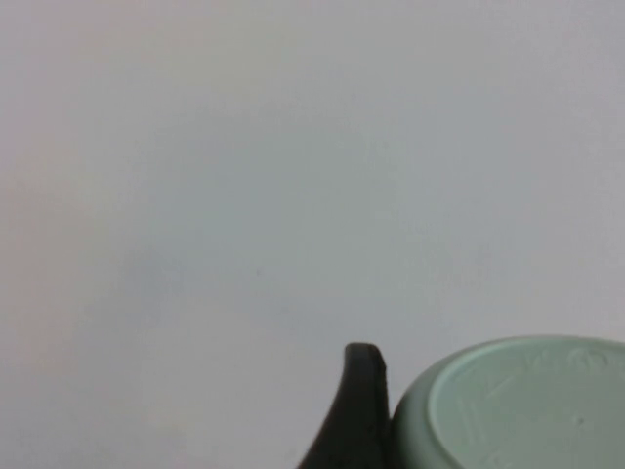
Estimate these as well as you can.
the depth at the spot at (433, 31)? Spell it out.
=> Fifty-three centimetres.
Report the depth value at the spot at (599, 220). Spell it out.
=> Fifty-seven centimetres.
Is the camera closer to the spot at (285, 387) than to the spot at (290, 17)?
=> No.
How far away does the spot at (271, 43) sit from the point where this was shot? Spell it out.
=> Fifty-three centimetres.
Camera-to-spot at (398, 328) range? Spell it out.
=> Sixty centimetres.
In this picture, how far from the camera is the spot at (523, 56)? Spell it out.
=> Fifty-three centimetres.
